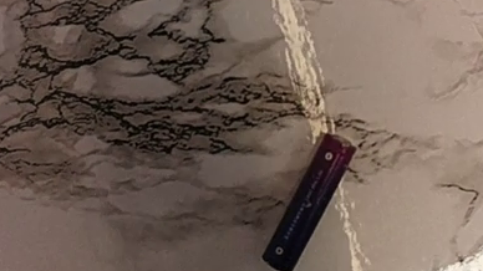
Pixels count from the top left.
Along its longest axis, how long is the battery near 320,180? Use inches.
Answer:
1.7
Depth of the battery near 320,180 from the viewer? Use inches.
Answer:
4.6
